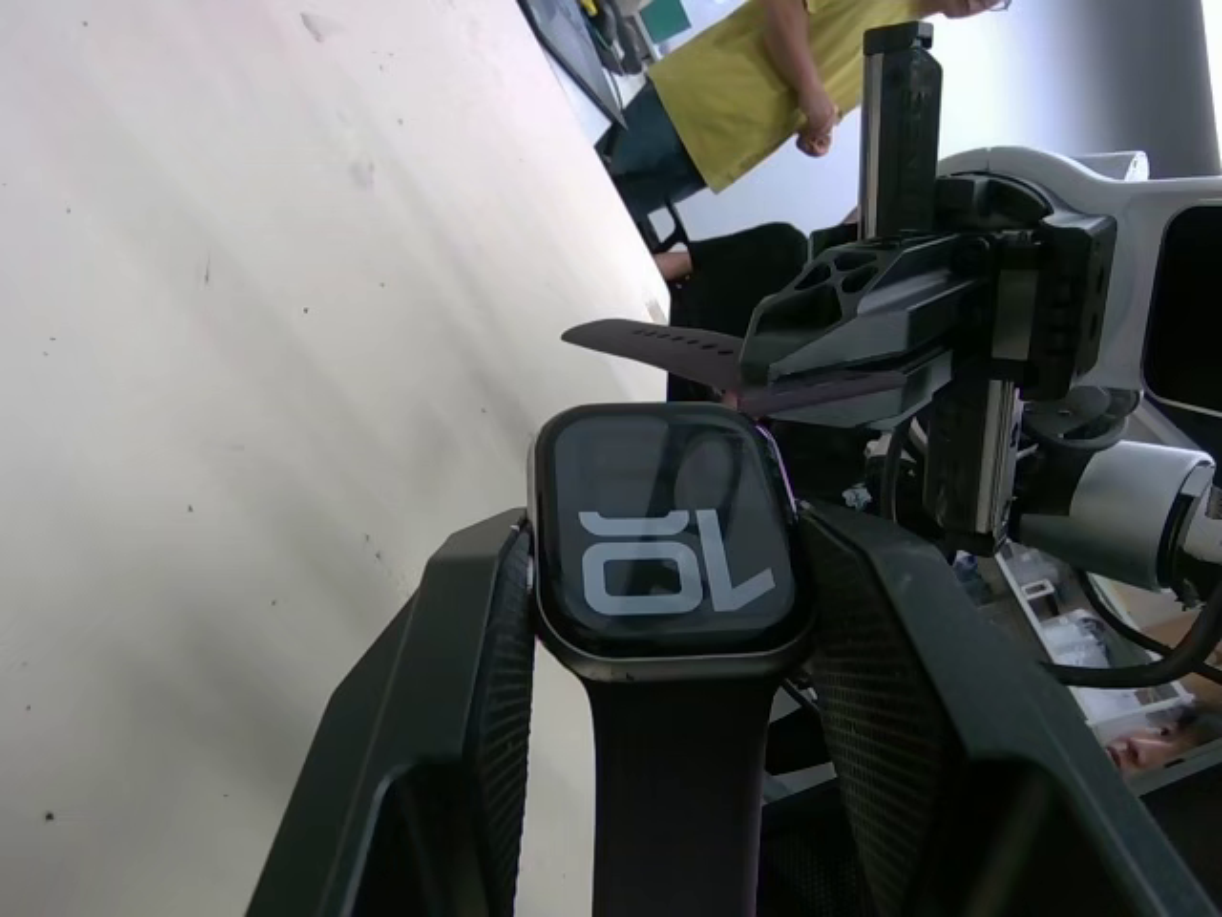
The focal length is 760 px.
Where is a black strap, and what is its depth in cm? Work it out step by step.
Pixel: (676, 746)
Endpoints: (598, 799), (760, 799)
Size in the image = 760 - 598 = 162 px
Actual size ~ 2.0 cm
Depth = focal length * actual size / size in the image = 760 * 2.0 / 162 = 9.4 cm
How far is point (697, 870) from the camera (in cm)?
9.0
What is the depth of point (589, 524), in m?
0.094
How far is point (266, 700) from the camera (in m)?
0.139
